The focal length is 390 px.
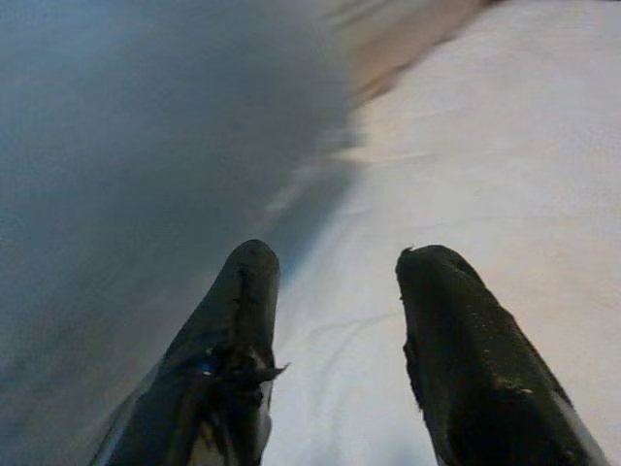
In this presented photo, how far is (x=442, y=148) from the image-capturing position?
1.514 ft

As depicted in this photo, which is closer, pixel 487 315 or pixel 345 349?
pixel 487 315

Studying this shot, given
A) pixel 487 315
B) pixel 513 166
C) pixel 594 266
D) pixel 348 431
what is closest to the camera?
pixel 487 315

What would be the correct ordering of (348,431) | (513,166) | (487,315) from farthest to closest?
1. (513,166)
2. (348,431)
3. (487,315)

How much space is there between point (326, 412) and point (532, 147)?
0.368m

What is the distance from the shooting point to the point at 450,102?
1.806 feet

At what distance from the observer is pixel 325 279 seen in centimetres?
33.0

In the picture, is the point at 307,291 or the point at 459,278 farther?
the point at 307,291

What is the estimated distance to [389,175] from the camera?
434mm

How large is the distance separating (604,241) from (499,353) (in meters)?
0.332

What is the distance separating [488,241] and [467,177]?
99 millimetres

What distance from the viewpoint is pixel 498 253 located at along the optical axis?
324 mm

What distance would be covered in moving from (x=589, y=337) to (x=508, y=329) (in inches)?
9.89

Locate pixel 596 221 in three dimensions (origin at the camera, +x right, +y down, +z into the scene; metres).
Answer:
(0.246, -0.006, 0.335)

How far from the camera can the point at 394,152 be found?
46.8 centimetres

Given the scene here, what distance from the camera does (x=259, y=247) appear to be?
0.311 ft

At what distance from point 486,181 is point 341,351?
0.796ft

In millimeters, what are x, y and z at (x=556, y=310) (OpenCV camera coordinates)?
(175, 58, 276)

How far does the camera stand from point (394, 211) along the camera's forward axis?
0.385m

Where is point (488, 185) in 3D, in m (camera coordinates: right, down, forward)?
(0.180, -0.043, 0.395)

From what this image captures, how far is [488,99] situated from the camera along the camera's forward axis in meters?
0.541

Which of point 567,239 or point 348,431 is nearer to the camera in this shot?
point 348,431
